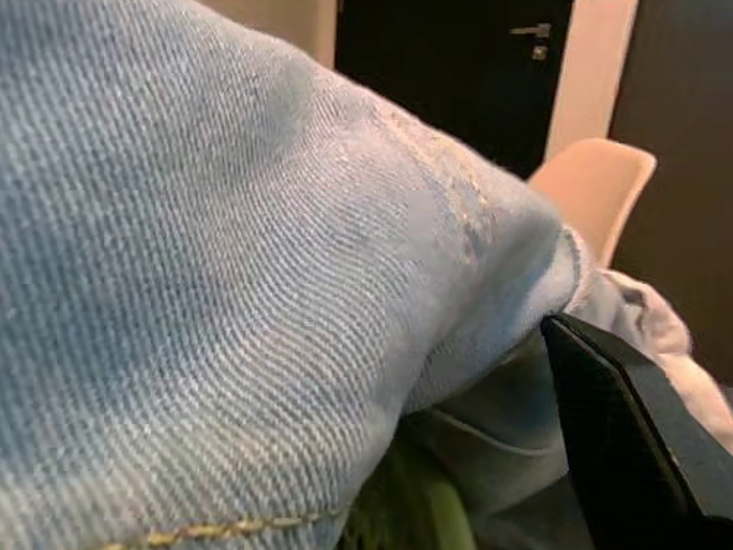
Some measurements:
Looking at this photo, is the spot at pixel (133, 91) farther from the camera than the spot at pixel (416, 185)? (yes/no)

No

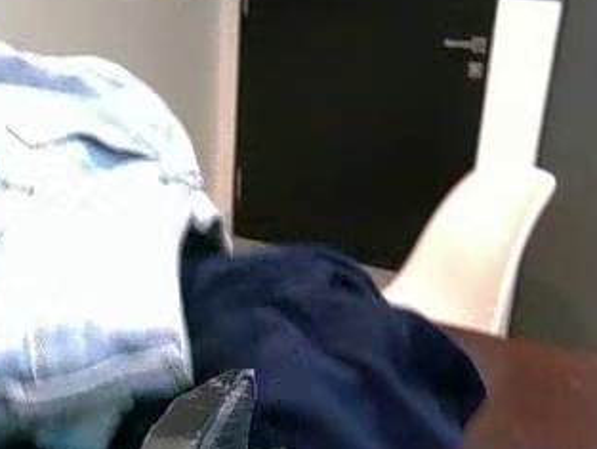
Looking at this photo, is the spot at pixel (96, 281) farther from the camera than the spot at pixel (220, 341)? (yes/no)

No

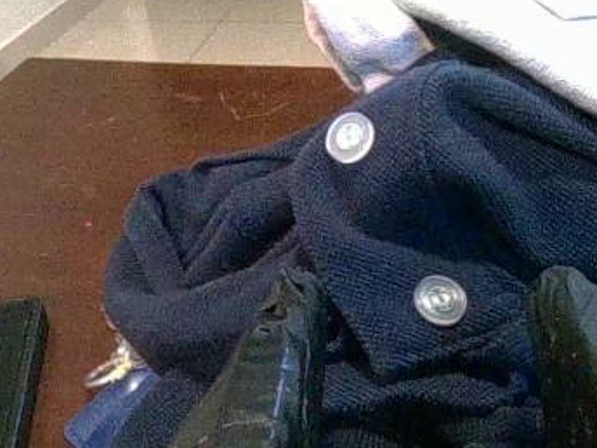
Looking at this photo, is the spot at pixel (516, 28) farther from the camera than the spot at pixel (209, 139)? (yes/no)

No

